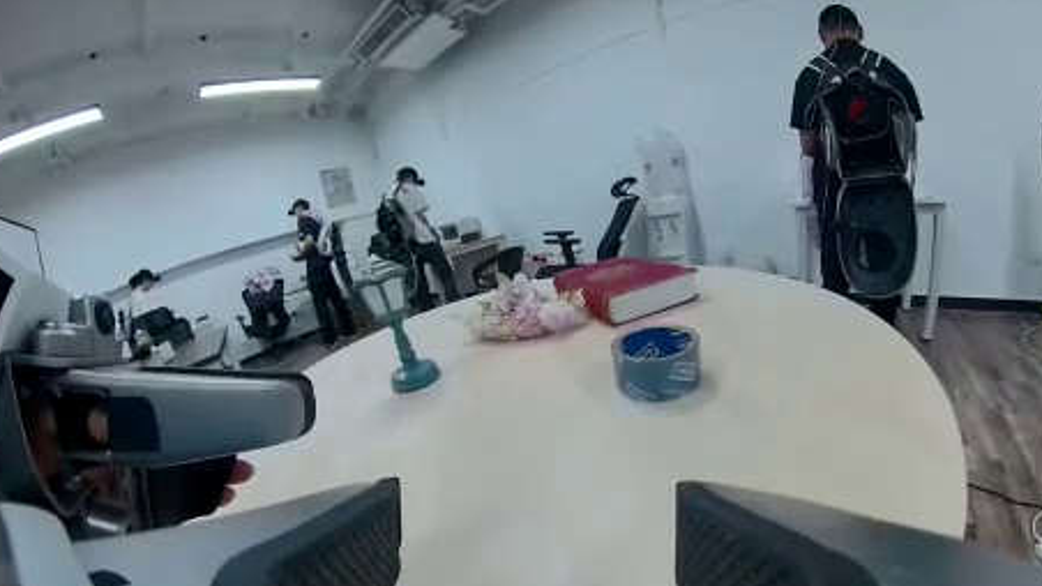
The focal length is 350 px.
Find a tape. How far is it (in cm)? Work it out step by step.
Position in the image: (658, 363)
Opposite edges: (614, 364), (699, 364)
Size in pixels = 699 - 614 = 85 px
Actual size ≈ 8.4 cm
Depth = focal length · actual size / size in pixels = 350 · 8.4 / 85 = 34.6 cm
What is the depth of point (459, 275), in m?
3.765
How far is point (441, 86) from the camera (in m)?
3.712
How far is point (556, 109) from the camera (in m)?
2.937
